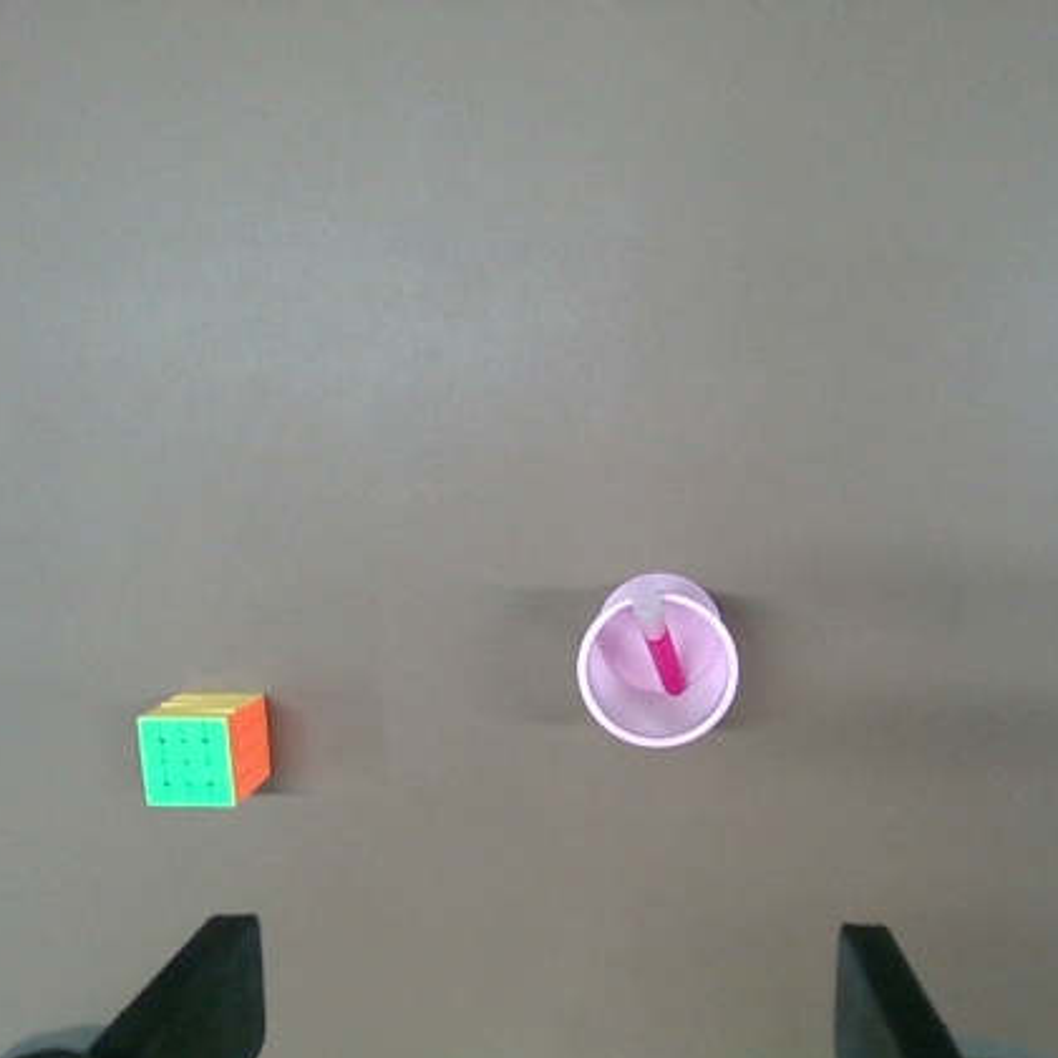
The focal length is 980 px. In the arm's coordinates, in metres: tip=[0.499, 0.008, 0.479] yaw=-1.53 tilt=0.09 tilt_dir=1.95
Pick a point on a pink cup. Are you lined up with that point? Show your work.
Pink cup: pixel (656, 731)
Going straight down, the gripper lands at: (654, 636)
Gap right in the picture ~ 0.001 m
Gap up in the picture ~ -0.053 m
Picture right, in the arm's axes = (cos(yaw), sin(yaw)) = (cos(-1.53), sin(-1.53)) = (0.041, -0.999)
Picture up, in the arm's axes = (-sin(yaw), cos(yaw)) = (0.999, 0.041)
Move = gap right * picture right + gap up * picture up = 0.001 * (0.041, -0.999) + (-0.053) * (0.999, 0.041) = (-0.053, -0.003) m
New position = tip + move = (0.499, 0.008) + (-0.053, -0.003) = (0.446, 0.005) m
Distance to move = sqrt((-0.053)**2 + (-0.003)**2) = 0.053 m
Lined up (within 0.02 m)? 0.053 >= 0.02, so no
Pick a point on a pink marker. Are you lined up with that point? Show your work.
Pink marker: pixel (663, 663)
Going straight down, the gripper lands at: (654, 636)
Gap right in the picture ~ 0.004 m
Gap up in the picture ~ -0.019 m
Picture right, in the arm's axes = (cos(yaw), sin(yaw)) = (cos(-1.53), sin(-1.53)) = (0.041, -0.999)
Picture up, in the arm's axes = (-sin(yaw), cos(yaw)) = (0.999, 0.041)
Move = gap right * picture right + gap up * picture up = 0.004 * (0.041, -0.999) + (-0.019) * (0.999, 0.041) = (-0.019, -0.005) m
New position = tip + move = (0.499, 0.008) + (-0.019, -0.005) = (0.480, 0.003) m
Distance to move = sqrt((-0.019)**2 + (-0.005)**2) = 0.01965 m
Lined up (within 0.02 m)? 0.01965 < 0.02, so yes
